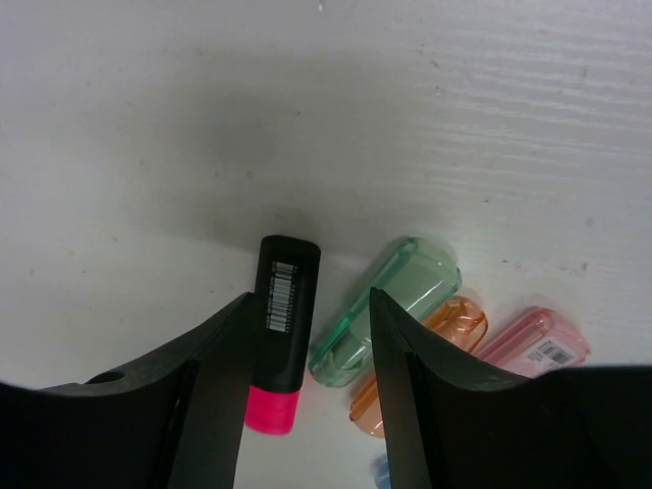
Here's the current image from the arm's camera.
**Where along the depth axis is the spot at (205, 227), counting from the camera in centimetres? Number only.**
16.6

**depth check: the spot at (189, 326) beyond the spot at (216, 184)?**
Yes

**Roughly how much farther back than the spot at (480, 39) is the spot at (354, 253) in centimetres? Number only.**
4.1

**From where this photo was taken, how far away is the spot at (73, 185) in centimetres? Number only.**
16.6

**Estimate depth: the spot at (370, 432). [centimetres] Number only.**
19.2

**What's the spatial distance between the spot at (216, 184) and the spot at (370, 432) in centimetres? Number only.**
13.4

